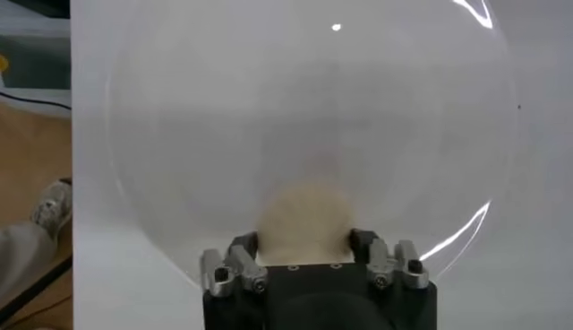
the camera and the surface at 481,169 less than 500 mm apart? Write 1 for yes and 0 for no.

1

I'm checking: the surface at 30,171 further than 660 mm from the camera? Write 1 for yes and 0 for no.

1

How much distance separates the camera from the surface at 213,55? (in millimetres)

~234 mm

